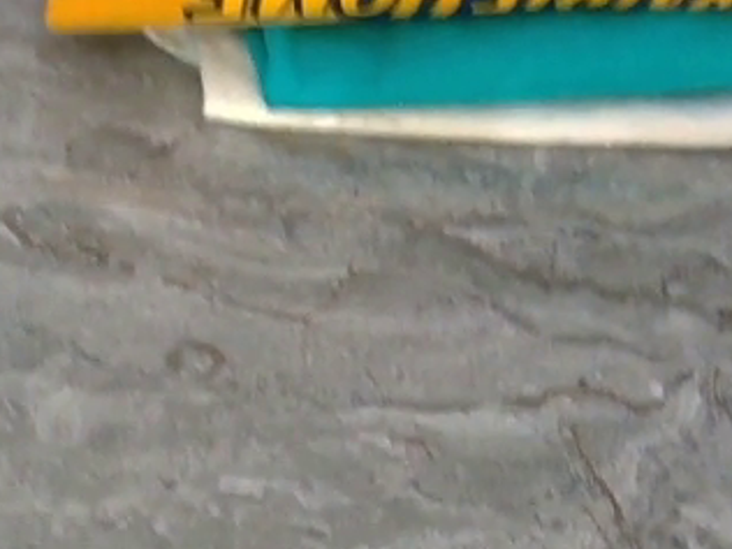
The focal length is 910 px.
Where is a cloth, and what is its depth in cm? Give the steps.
Location: (584, 54)
Edge pixels: (561, 15), (565, 101)
Apparent size = √((565 − 561)² + (101 − 15)²) = 86 px
Actual size ≈ 2.8 cm
Distance from the camera = focal length × actual size ÷ apparent size = 910 × 2.8 ÷ 86 = 29.6 cm
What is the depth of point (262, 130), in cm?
28.2
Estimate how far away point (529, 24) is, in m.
0.286
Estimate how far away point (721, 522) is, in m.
0.219
